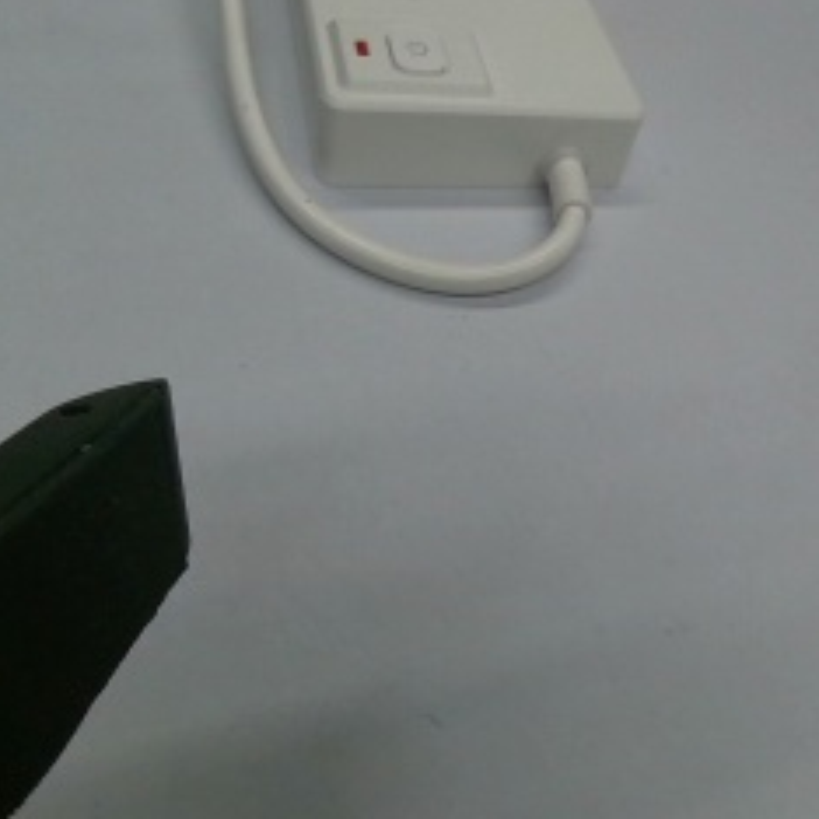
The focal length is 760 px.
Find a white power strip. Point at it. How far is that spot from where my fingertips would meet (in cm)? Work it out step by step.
Where the fingertips would meet: at (568, 412), depth: about 11.2 cm
White power strip: at (470, 82), depth: about 19.1 cm
Forward = object depth - fingertip depth = 19.1 - 11.2 = 7.9 cm
Right of the fingertips: about -1.7 cm
Down from the fingertips: about -8.2 cm
Total distance = sqrt(forward^2 + right^2 + down^2) = sqrt(7.9^2 + (-1.7)^2 + (-8.2)^2) = 11.5 cm
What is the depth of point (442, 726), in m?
0.130
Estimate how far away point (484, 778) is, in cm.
12.7
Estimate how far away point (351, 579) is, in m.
0.140
